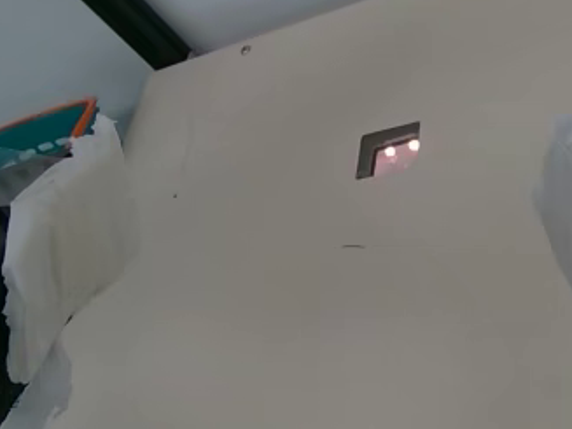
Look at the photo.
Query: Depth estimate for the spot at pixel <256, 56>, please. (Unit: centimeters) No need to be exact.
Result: 82 cm
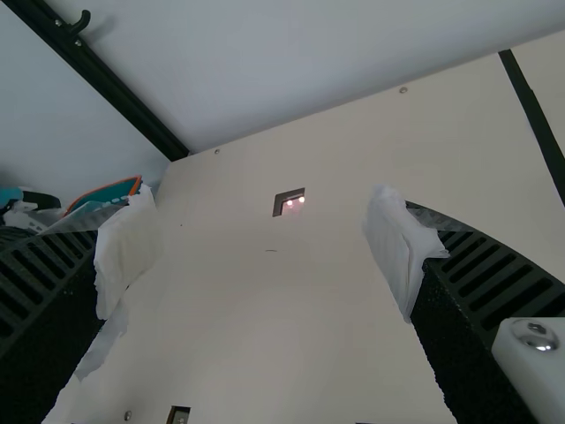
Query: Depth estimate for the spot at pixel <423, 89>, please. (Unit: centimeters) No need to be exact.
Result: 62 cm
